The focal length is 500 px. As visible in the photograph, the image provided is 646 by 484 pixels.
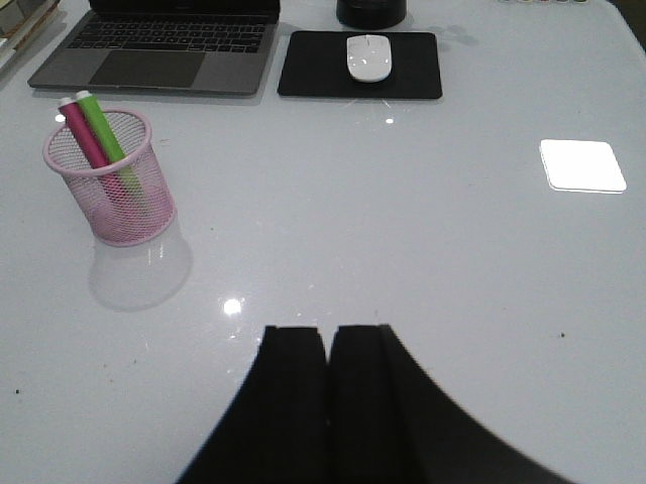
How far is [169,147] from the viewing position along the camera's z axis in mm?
571

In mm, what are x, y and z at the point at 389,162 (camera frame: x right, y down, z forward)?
(75, -74, 542)

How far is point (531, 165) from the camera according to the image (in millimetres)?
531

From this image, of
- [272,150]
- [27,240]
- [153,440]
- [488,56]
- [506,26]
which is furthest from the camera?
[506,26]

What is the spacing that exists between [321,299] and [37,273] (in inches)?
10.33

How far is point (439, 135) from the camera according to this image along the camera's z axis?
0.570 m

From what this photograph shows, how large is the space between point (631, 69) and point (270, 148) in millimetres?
478

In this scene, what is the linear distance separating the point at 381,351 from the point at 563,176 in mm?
483

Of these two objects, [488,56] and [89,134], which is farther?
[488,56]

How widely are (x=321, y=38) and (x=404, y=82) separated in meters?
0.158

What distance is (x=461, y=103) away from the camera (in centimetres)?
60.7

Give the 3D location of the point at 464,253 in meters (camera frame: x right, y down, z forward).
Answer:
(0.133, 0.021, 0.457)

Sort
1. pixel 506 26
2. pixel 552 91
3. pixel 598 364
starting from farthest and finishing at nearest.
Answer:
pixel 506 26 → pixel 552 91 → pixel 598 364

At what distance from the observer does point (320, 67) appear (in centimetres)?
66.9

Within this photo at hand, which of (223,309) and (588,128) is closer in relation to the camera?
(223,309)

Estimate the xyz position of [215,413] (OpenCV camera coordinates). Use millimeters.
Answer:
(-77, 136, 369)

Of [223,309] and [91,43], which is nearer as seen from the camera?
[223,309]

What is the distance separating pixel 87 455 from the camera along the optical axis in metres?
0.353

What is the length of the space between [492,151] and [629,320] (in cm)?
22.2

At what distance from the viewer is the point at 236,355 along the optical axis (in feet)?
1.308

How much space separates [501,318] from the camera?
413 mm

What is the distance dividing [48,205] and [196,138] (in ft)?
0.558

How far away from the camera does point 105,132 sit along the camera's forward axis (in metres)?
0.443
